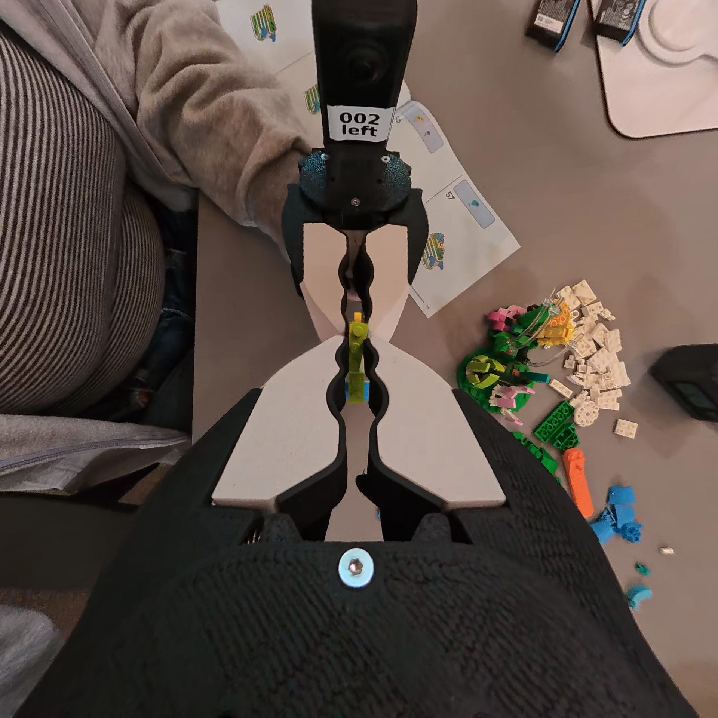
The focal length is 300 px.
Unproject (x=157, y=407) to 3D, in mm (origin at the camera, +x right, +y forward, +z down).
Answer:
(-261, 392, 63)

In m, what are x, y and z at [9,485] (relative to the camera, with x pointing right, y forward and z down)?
(-0.284, 0.245, 0.103)

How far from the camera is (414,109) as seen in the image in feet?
1.04

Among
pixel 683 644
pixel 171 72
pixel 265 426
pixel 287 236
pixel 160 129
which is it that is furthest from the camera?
pixel 683 644

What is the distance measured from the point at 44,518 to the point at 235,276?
31.6 cm

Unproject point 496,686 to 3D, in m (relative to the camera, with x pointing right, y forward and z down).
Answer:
(0.018, 0.039, 0.042)

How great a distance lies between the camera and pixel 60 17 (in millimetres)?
190

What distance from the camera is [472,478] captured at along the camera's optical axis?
0.07 m

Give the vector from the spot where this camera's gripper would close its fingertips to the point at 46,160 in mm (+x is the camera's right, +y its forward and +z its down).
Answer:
(-207, 56, -124)

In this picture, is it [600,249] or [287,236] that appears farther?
[600,249]

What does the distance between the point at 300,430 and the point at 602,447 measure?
0.37 m

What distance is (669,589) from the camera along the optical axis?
1.052 ft

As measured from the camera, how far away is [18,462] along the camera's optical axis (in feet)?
0.62

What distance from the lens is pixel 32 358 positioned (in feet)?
0.69

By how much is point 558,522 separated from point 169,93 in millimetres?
345

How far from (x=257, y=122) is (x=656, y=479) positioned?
0.51 meters

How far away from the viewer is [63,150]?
0.21 m

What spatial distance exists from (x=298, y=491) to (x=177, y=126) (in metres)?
0.32

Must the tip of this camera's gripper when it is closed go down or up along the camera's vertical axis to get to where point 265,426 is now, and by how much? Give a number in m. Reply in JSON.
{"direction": "down", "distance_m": 0.026}

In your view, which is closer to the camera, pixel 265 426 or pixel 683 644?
pixel 265 426

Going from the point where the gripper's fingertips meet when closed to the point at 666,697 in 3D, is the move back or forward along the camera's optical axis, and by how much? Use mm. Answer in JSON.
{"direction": "back", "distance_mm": 104}

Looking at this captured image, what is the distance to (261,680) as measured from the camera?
0.128ft

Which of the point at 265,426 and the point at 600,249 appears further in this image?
the point at 600,249

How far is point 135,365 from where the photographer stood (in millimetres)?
338

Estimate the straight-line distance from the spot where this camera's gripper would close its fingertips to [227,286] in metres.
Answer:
0.22

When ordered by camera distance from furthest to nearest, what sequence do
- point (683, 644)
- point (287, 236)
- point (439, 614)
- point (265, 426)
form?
point (683, 644)
point (287, 236)
point (265, 426)
point (439, 614)

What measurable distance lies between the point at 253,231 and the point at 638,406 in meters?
0.45
